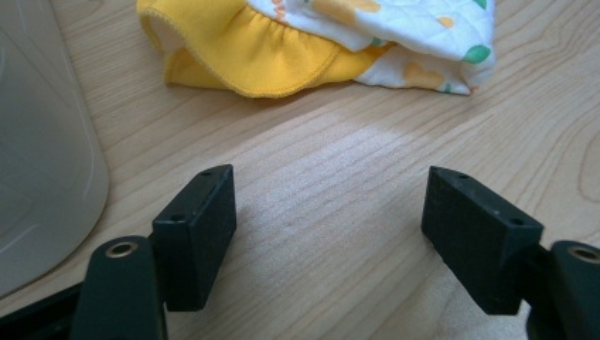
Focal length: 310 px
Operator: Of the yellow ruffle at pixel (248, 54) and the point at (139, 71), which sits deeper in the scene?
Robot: the point at (139, 71)
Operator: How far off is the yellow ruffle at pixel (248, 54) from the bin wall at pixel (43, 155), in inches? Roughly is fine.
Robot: 3 in
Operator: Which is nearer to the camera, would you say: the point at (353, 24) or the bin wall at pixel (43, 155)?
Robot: the bin wall at pixel (43, 155)
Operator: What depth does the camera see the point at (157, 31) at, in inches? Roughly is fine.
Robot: 4 in
